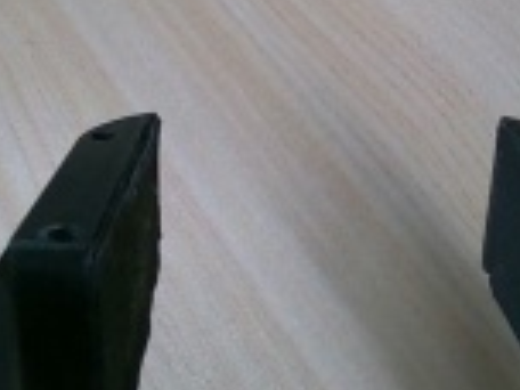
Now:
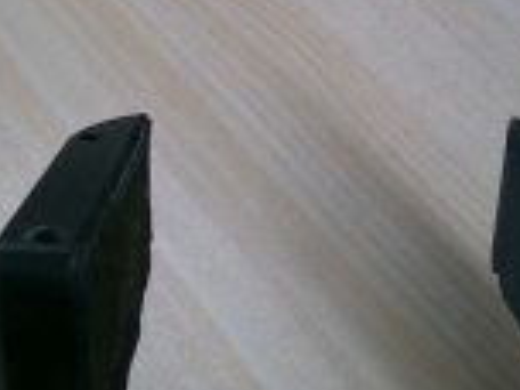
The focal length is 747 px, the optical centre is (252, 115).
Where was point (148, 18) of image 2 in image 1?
[260, 45]
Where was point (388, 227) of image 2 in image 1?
out of view
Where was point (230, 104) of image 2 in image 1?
[350, 151]
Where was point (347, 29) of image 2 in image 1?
[484, 81]
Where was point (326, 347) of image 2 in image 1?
out of view
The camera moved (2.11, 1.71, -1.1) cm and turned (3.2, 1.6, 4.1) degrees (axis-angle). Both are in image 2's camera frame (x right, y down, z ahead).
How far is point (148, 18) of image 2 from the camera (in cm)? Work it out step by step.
Same point in image 1: (260, 45)
Lens distortion: small
Corrected for the turn = (260, 45) rotated by (-3.2, -1.6, -4.1) degrees = (236, 87)
Disparity in x = 236 - 148 = 88 px
Pixels from centre = 236 - 252 = -16 px
Depth = (focal length * move right - pixels from centre * move ahead) / disparity = (747 * 2.11 - (-16) * (-1.1)) / 88 = (1576.17 - 17.6) / 88 = 1558.57 / 88 = 17.7 cm
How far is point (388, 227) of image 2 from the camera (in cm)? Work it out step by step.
Same point in image 1: out of view, so can't triangulate
Depth by eye: about 14.2 cm
